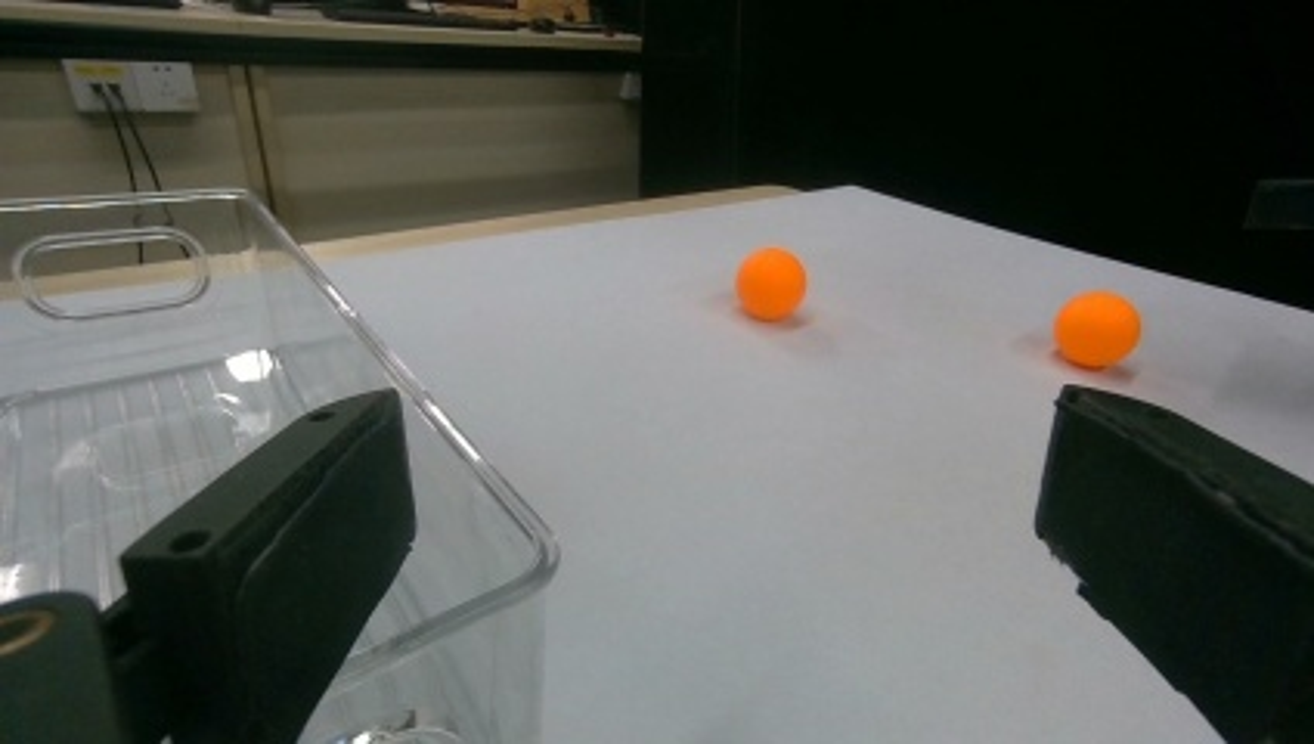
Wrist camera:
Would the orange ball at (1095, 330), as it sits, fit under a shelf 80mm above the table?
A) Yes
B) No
A

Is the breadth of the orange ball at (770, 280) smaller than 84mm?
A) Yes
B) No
A

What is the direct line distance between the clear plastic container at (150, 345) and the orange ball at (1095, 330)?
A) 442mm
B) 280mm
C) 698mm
A

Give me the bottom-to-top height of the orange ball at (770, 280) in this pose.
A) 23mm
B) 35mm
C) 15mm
B

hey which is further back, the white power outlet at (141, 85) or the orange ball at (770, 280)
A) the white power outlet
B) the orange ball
A

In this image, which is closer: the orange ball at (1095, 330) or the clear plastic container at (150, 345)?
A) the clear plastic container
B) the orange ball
A

